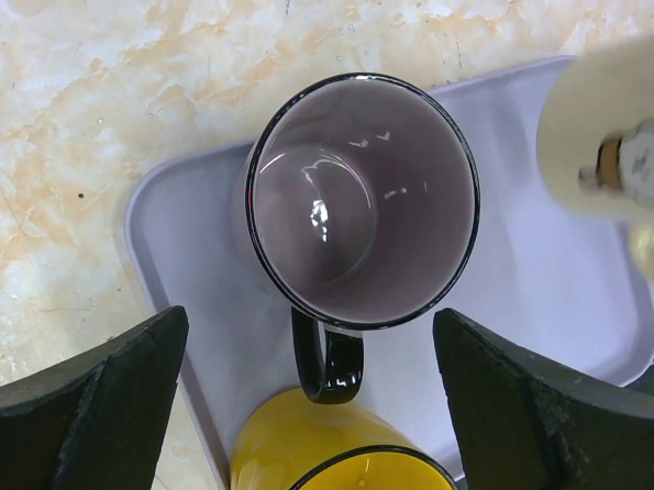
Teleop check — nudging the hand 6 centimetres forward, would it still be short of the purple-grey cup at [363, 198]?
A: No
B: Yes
B: Yes
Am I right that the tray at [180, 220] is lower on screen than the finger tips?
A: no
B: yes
A: no
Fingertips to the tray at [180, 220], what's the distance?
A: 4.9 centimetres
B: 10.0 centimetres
B: 10.0 centimetres
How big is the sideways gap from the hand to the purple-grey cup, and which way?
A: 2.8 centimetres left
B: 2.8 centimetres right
B: 2.8 centimetres right
